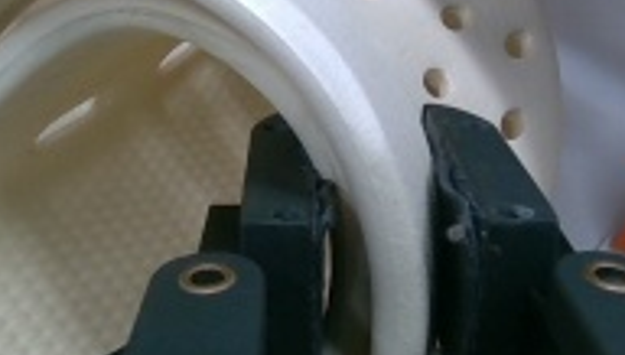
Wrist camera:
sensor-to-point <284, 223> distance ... 0.078 metres
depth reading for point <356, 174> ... 0.087 metres
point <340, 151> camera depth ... 0.087 metres
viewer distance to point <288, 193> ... 0.084 metres
